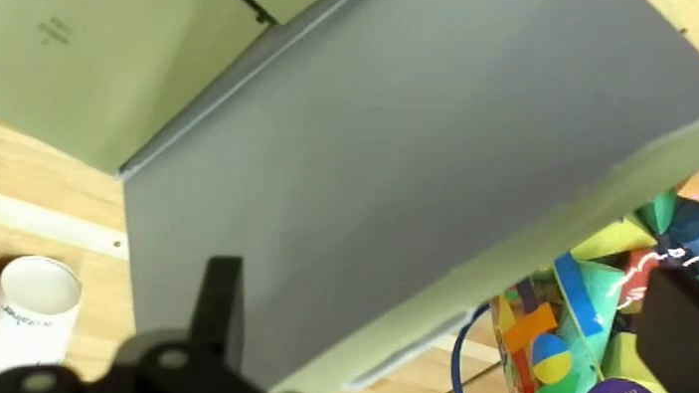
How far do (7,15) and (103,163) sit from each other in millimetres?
68

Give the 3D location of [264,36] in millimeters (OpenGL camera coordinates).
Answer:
(-26, 48, -220)

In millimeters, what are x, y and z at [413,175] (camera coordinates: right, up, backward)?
(16, 5, -184)

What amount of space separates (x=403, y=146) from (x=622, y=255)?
0.46 m

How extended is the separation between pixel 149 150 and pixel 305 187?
0.07 meters

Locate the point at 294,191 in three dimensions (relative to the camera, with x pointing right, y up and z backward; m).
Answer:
(-0.015, 0.001, -0.203)

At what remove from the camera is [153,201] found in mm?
232

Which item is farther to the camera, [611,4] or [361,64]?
[361,64]

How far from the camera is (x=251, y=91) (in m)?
0.22

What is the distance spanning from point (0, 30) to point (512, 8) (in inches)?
5.09

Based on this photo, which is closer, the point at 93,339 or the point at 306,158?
the point at 306,158

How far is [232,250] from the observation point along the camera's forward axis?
208mm

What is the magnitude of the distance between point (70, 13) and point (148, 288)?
0.09 m

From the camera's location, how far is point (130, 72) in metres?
0.21

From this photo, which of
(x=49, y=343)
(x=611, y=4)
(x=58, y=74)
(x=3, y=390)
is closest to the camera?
(x=3, y=390)

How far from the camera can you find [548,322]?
1.897ft

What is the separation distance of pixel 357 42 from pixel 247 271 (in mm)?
72

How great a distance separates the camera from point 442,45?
0.19 metres

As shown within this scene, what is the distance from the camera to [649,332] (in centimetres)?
15.9

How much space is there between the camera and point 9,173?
17.21 inches

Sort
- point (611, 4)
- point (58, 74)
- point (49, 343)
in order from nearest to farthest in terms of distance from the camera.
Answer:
point (611, 4)
point (58, 74)
point (49, 343)

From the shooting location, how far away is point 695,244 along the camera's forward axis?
58.9 cm
